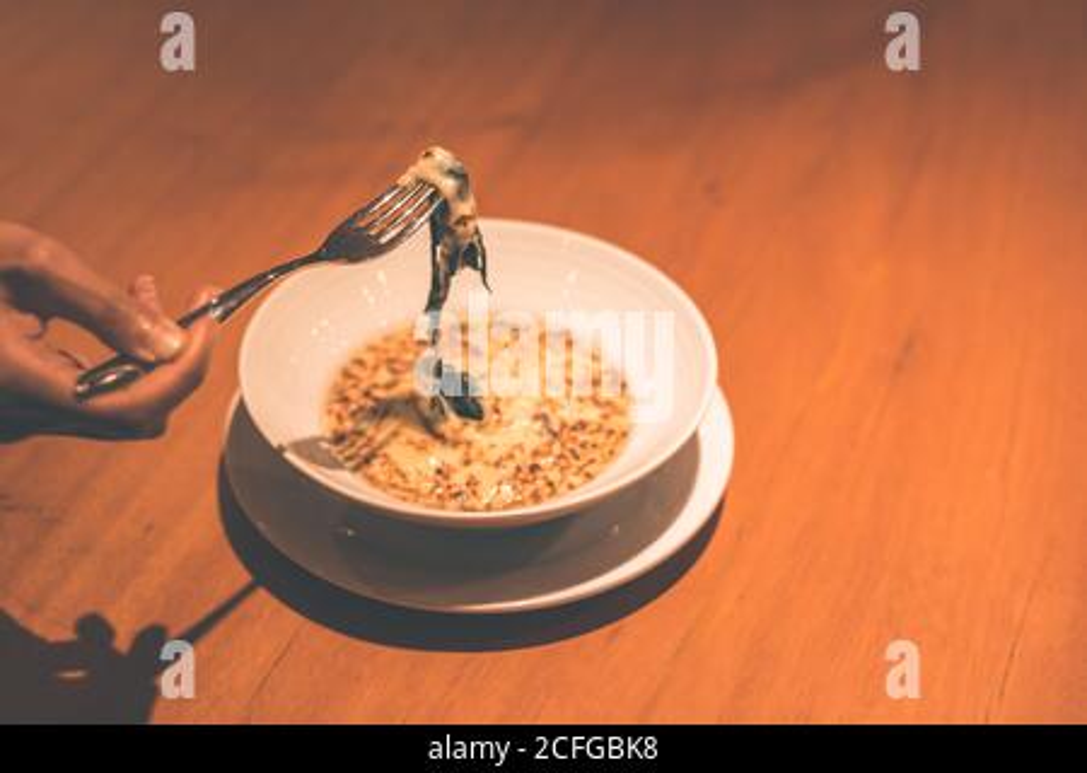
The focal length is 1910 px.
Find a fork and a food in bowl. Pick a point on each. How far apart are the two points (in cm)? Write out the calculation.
Fork: pixel (336, 250), depth ≈ 85.0 cm
Food in bowl: pixel (493, 450), depth ≈ 89.8 cm
Difference in the image plane ≈ 11.4 cm
Depth difference = 89.8 - 85.0 = 4.8 cm
Distance = √(difference in the image plane² + depth difference²) = √(11.4² + 4.8²) = 12.4 cm
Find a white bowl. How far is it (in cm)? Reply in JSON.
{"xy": [520, 283], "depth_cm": 98.9}
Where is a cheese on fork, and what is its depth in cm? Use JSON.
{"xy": [450, 221], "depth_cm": 87.3}
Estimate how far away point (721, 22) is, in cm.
125.0
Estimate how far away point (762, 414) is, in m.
0.96
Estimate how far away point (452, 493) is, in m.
0.88
